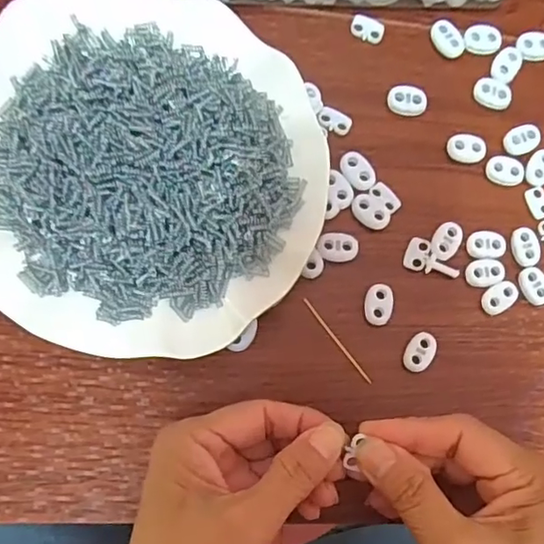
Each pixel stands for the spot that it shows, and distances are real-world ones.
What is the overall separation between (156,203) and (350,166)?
106 millimetres

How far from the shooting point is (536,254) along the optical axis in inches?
12.21

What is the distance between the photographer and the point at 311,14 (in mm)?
360

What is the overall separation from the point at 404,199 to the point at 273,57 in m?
0.100

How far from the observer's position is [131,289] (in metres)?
0.296

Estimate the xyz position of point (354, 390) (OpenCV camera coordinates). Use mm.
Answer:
(45, 64, 295)

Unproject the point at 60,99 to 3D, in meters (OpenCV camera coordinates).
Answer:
(-0.099, -0.079, 0.311)

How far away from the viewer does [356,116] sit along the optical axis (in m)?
0.340

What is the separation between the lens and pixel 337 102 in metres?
0.344

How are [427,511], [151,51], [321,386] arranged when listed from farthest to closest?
[151,51] → [321,386] → [427,511]

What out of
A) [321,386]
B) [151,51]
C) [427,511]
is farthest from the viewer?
[151,51]

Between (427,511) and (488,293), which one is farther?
(488,293)

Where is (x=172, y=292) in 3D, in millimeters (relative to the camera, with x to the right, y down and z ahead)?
(-49, 13, 296)

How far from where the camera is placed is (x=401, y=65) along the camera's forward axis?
0.349 m

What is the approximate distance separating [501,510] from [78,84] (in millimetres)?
283

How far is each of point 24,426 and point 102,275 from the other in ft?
0.288

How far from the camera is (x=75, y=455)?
0.291 meters

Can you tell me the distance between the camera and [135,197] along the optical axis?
30.3 cm

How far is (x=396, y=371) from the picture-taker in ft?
0.975

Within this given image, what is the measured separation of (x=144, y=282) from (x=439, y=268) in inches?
6.23

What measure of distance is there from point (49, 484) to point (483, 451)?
0.711ft

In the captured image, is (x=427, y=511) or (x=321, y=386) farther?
(x=321, y=386)

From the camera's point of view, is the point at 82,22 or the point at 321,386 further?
the point at 82,22
